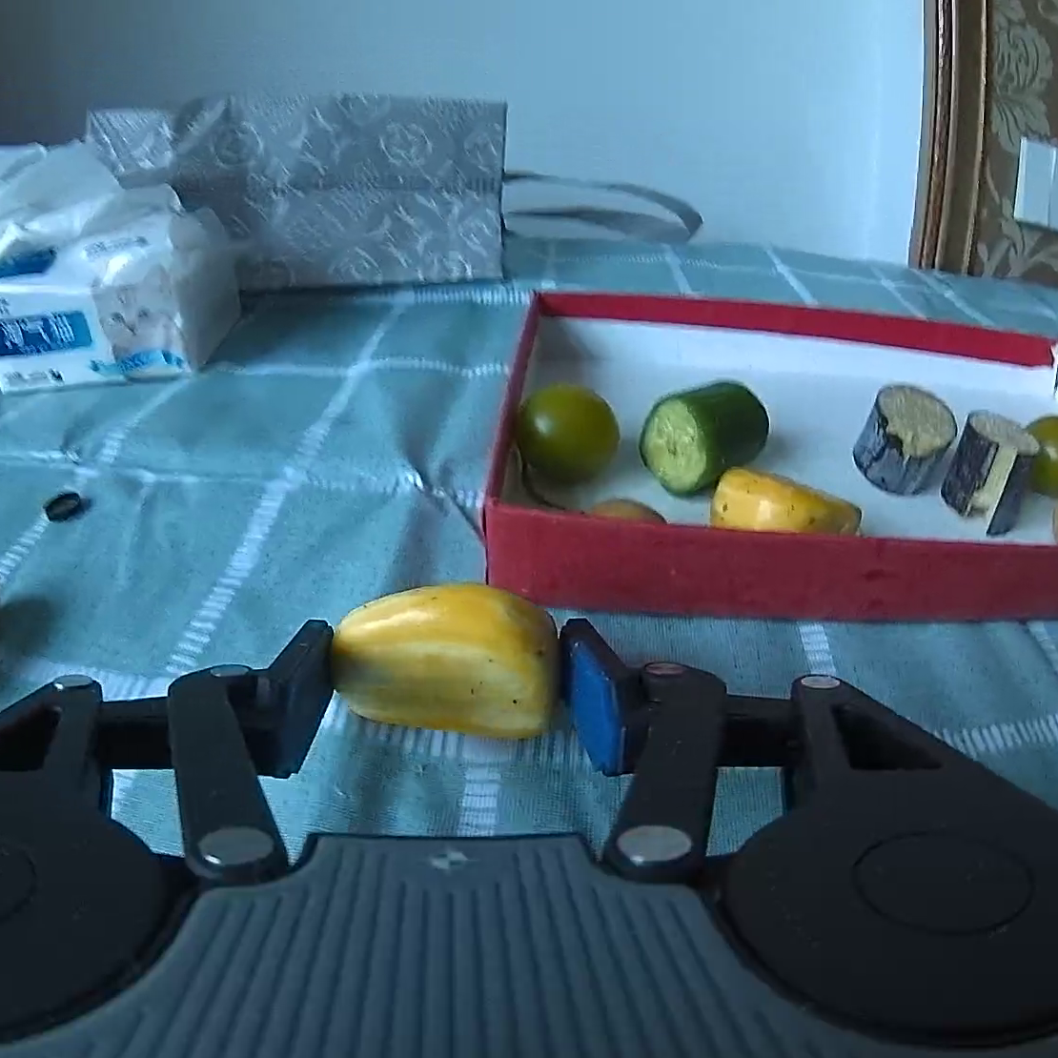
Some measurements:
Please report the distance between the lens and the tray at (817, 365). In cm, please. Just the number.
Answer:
32.3
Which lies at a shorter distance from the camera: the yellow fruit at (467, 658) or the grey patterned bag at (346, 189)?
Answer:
yellow fruit
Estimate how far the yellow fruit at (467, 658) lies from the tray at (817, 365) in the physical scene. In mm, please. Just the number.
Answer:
277
